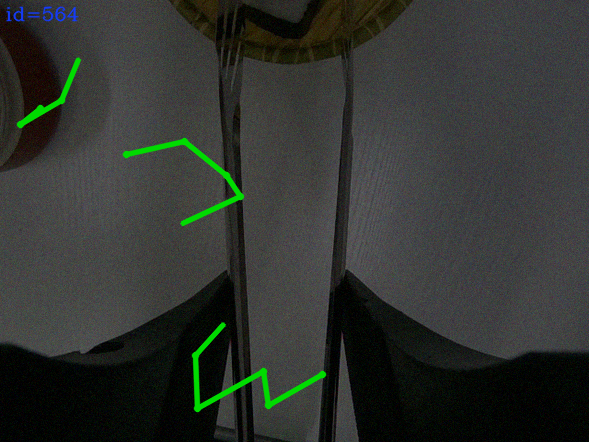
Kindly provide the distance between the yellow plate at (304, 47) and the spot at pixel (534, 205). Approx. 19.3 centimeters
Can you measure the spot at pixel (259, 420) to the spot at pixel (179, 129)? Approx. 26.8 centimeters
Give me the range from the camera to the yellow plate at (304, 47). Approx. 21.3 centimeters
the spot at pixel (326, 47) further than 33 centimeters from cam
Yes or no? No
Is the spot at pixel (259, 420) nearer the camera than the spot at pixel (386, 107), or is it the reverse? The spot at pixel (386, 107)
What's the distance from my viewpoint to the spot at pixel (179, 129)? Approx. 25.1 centimeters
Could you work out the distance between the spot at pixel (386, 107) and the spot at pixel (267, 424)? Approx. 29.6 centimeters
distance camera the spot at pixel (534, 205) Approx. 25.3 centimeters
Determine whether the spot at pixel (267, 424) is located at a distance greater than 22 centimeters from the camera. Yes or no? Yes
